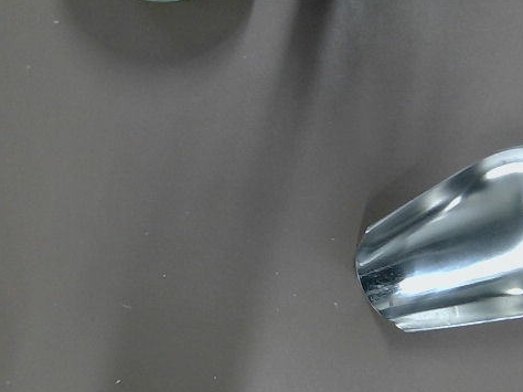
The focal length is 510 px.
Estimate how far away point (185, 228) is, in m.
0.335
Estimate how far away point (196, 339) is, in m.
0.332
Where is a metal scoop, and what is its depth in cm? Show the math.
Position in the image: (510, 239)
Edges: (473, 165), (504, 319)
Size in the image = √((504 − 473)² + (319 − 165)²) = 157 px
Actual size ≈ 9.2 cm
Depth = focal length × actual size / size in the image = 510 × 9.2 / 157 = 29.9 cm
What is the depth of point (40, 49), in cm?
34.3
